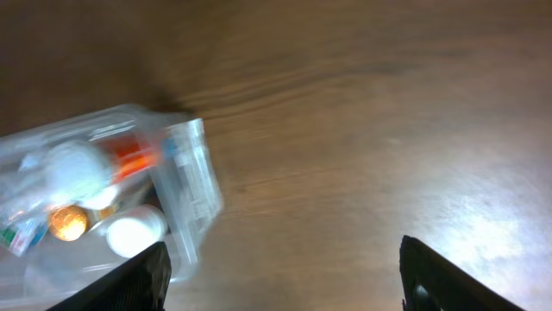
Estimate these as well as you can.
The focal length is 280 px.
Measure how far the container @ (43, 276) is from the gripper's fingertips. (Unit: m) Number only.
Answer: 0.423
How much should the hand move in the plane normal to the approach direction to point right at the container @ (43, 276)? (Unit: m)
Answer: 0.303 left / 0.225 down
